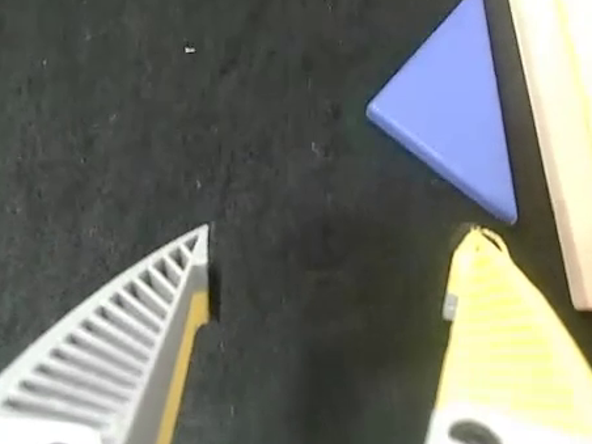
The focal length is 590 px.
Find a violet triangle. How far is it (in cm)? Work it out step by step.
Position in the image: (451, 114)
Edges: (375, 124), (500, 103)
Apparent span = √((500 − 375)² + (124 − 103)²) = 127 px
True span ≈ 3.2 cm
Depth = focal length × true span ÷ apparent span = 590 × 3.2 ÷ 127 = 14.9 cm
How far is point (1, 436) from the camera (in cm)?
7.2
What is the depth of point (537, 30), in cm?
15.9
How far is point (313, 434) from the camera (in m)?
0.145
